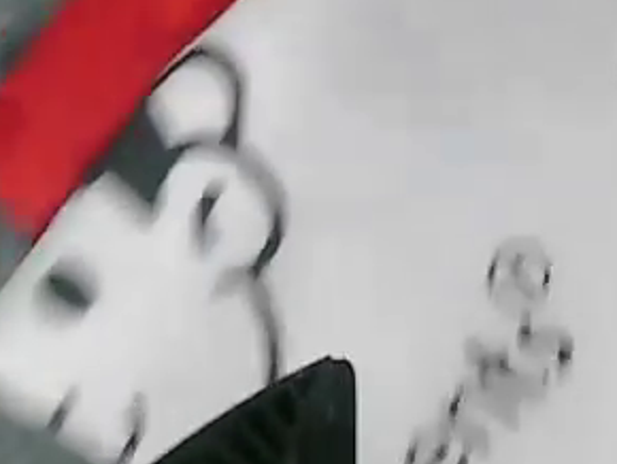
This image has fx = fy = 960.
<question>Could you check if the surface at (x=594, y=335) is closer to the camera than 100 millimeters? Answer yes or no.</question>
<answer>no</answer>
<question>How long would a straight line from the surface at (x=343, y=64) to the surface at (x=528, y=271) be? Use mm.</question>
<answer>about 53 millimeters</answer>
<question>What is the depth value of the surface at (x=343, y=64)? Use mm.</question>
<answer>about 174 millimeters</answer>
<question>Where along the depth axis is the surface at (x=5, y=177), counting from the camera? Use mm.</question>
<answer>about 208 millimeters</answer>
